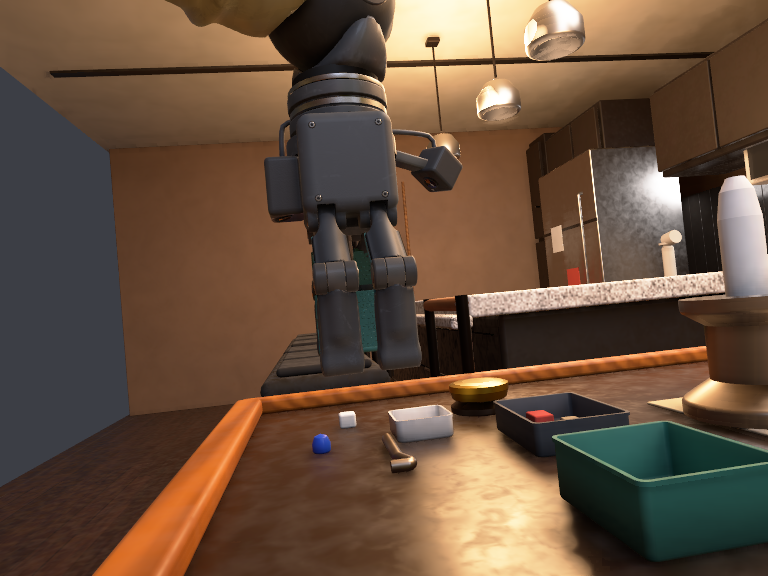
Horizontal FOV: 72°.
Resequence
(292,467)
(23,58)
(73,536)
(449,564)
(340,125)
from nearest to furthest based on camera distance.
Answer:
1. (340,125)
2. (449,564)
3. (292,467)
4. (73,536)
5. (23,58)

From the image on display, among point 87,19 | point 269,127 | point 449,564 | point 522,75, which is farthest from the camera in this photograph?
point 269,127

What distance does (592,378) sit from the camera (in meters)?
1.224

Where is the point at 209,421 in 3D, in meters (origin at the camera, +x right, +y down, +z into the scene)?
(-1.684, 1.288, 5.121)

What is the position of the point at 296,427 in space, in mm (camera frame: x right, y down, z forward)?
(-164, 262, 996)

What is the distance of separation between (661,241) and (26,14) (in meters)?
5.135

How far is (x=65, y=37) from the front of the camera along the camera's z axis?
3.661m

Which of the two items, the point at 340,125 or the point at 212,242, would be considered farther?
the point at 212,242

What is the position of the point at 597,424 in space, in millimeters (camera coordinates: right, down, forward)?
(275, 176, 683)

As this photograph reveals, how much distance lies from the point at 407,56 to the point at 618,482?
4503mm

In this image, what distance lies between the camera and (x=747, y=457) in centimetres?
45.8

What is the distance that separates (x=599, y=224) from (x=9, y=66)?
16.564 ft

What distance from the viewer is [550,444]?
2.214 ft

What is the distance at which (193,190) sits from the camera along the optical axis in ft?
19.902

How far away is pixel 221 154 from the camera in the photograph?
612.8 centimetres

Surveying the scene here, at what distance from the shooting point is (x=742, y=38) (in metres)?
3.511

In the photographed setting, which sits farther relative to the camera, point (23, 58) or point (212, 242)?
point (212, 242)

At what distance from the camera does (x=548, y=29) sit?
90.12 inches

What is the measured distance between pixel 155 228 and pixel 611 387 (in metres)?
5.832

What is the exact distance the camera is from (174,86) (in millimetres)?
4568

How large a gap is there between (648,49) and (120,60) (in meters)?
4.429

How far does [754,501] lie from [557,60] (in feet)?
16.400

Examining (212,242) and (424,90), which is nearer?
(424,90)
